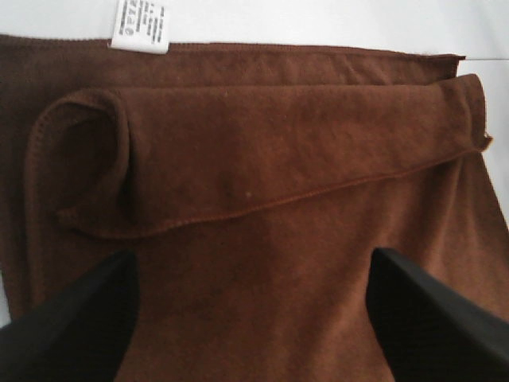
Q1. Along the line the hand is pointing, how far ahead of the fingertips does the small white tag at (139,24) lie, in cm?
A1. 10.2 centimeters

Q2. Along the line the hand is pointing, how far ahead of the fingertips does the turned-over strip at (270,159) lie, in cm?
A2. 10.8 centimeters

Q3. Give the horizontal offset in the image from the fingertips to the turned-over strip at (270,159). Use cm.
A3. 1.2 centimeters to the right

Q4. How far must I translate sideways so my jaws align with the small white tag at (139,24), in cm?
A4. 5.3 centimeters to the left

